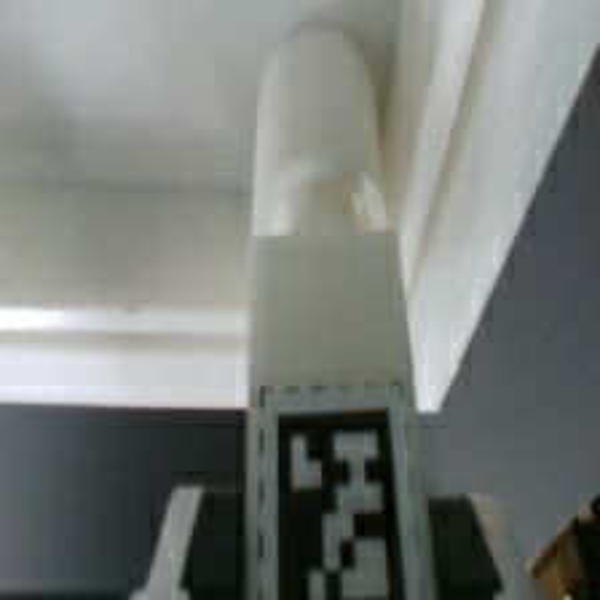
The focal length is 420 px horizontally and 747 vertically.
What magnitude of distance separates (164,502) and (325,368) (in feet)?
0.77

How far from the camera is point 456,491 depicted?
0.28 meters

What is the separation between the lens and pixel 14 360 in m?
0.13

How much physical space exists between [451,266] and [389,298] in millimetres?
42

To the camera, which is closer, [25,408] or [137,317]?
[137,317]

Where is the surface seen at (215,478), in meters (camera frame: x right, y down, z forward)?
(-0.055, 0.063, 0.260)

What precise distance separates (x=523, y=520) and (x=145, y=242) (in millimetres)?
299

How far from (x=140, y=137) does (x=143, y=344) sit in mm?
35

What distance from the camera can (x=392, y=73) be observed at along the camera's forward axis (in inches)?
4.49

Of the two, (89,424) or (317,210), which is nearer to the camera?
(317,210)

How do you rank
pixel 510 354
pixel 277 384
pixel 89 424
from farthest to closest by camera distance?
1. pixel 89 424
2. pixel 510 354
3. pixel 277 384

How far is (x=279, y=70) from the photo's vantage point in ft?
0.37

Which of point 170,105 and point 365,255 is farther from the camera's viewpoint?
point 170,105

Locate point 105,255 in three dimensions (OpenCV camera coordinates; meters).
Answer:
(-0.059, -0.007, 0.126)

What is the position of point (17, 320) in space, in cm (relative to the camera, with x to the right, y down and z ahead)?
(-8.2, 0.4, 12.2)

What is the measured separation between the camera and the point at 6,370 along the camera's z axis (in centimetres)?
13.2

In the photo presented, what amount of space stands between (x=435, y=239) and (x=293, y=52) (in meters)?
0.05

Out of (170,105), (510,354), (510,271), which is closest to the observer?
(170,105)

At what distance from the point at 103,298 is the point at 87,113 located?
30 mm

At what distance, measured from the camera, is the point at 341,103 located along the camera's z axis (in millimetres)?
105

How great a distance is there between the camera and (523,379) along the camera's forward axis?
0.686 ft

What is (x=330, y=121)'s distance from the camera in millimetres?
103

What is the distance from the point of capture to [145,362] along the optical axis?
0.13 meters
